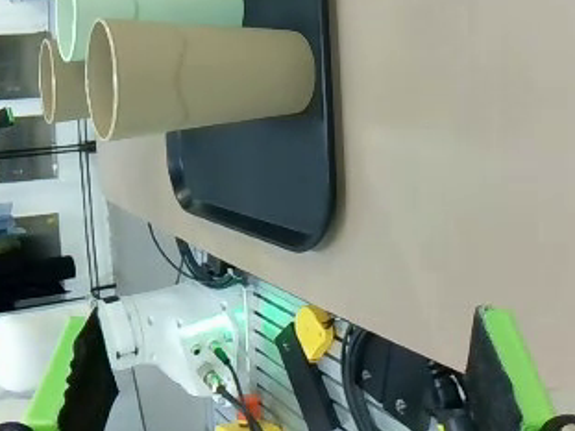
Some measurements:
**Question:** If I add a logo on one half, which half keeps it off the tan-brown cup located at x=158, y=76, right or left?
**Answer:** right

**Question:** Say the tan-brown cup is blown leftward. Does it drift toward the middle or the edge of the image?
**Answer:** the edge

